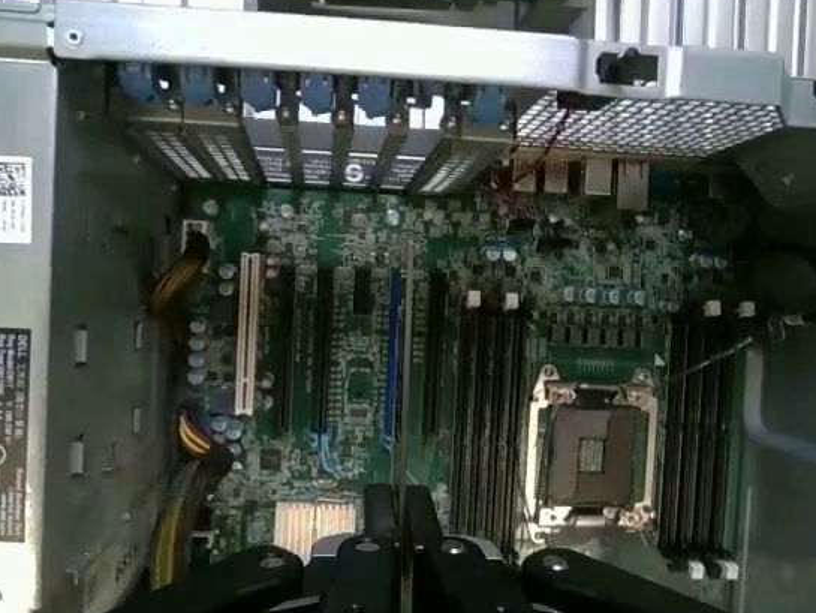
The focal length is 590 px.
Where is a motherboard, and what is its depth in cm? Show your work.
Position in the image: (464, 345)
Endpoints: (187, 350), (686, 370)
Size in pixels = √((686 - 187)² + (370 - 350)²) = 499 px
Actual size ≈ 28.1 cm
Distance from the camera = focal length · actual size / size in pixels = 590 · 28.1 / 499 = 33.2 cm
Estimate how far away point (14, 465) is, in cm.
17.4
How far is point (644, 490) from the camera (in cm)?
33.7
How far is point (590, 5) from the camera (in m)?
0.314
